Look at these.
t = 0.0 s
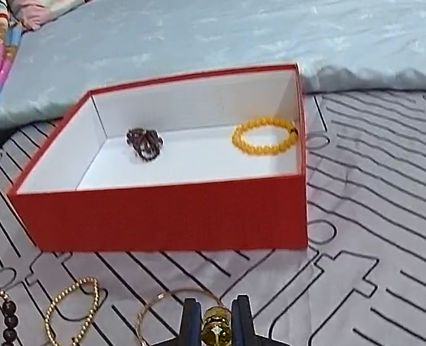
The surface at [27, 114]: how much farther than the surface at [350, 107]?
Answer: The surface at [27, 114] sits 9.9 centimeters further back.
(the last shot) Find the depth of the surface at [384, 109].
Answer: I'd say 41.0 centimeters.
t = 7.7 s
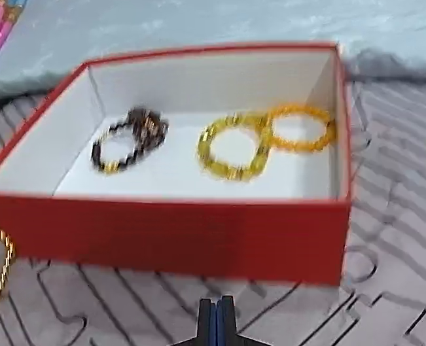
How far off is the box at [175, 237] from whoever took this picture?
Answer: Estimated at 21.0 centimeters.
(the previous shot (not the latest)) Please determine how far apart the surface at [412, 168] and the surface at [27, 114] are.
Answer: Somewhere around 48.0 centimeters.
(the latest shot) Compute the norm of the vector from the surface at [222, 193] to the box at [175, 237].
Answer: Around 8.3 centimeters.
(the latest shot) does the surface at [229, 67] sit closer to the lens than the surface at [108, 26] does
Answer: yep
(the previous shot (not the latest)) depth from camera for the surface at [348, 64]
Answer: About 43.8 centimeters from the camera.
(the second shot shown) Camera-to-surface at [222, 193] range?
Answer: Around 28.6 centimeters.
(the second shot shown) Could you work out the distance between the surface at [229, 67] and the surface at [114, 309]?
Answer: 21.6 centimeters or so.
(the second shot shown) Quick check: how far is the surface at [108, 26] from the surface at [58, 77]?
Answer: Somewhere around 11.4 centimeters.
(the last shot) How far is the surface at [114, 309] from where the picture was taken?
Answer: It's about 22.7 centimeters away.
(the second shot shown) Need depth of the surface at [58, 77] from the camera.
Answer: It's about 43.7 centimeters away.
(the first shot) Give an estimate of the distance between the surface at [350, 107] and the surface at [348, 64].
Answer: Around 5.5 centimeters.
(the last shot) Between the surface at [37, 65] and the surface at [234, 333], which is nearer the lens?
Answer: It looks like the surface at [234, 333] is nearer.
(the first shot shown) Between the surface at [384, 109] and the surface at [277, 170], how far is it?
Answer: Roughly 15.3 centimeters in a straight line.
